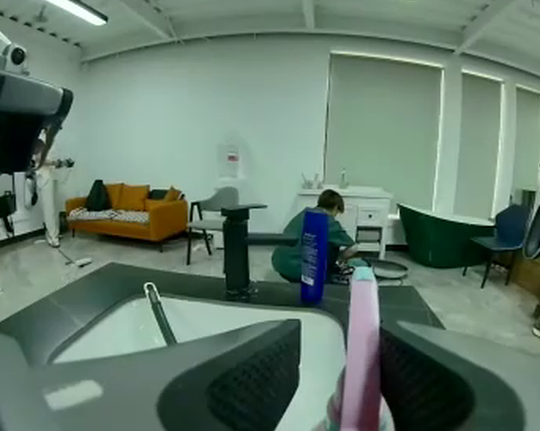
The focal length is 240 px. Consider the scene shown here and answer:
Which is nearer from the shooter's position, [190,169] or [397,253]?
[397,253]

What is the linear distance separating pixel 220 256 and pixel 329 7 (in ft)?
10.471

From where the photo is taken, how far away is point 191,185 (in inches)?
134.84

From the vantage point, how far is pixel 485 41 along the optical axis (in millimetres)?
1802

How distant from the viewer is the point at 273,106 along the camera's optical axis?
9.735 ft

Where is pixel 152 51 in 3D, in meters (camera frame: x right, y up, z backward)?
(-1.917, 2.403, -3.200)

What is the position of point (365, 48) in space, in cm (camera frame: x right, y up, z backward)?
(113.3, 221.1, -253.8)

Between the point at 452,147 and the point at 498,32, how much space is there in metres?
1.659

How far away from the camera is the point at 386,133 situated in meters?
2.744

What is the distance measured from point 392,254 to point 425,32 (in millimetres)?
2904

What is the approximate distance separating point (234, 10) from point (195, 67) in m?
0.957

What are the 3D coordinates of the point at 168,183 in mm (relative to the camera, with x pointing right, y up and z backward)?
(-1487, 440, -3510)

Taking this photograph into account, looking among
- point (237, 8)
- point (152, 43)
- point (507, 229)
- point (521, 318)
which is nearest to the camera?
point (521, 318)

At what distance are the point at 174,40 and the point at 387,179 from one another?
3.528 metres

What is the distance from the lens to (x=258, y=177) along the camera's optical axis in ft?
10.439

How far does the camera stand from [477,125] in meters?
2.354

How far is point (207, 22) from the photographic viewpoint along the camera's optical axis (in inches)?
107.08

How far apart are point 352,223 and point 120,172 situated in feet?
11.702

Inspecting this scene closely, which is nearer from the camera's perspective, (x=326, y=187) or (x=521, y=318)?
(x=521, y=318)

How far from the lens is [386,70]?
2.563 meters

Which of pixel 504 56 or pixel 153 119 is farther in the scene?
pixel 153 119

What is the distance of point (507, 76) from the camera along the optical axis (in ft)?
6.537

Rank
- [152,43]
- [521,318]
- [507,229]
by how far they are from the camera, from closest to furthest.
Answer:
[521,318]
[507,229]
[152,43]
